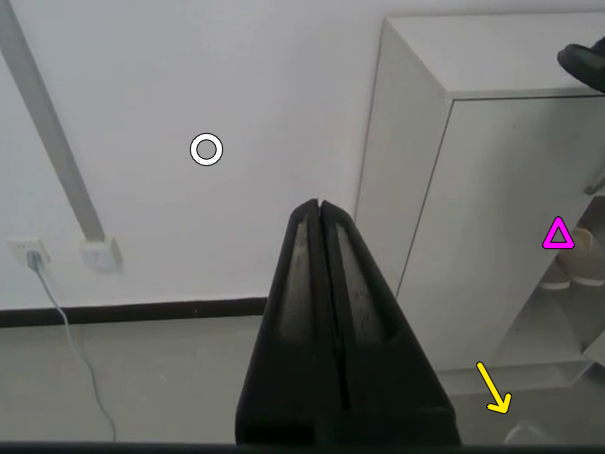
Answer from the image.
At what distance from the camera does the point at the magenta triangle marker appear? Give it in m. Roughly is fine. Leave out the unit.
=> 0.63
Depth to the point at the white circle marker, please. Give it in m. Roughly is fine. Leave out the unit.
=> 0.80
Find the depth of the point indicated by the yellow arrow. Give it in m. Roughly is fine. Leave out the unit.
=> 1.02
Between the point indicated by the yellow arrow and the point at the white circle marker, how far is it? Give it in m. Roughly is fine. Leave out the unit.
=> 0.93
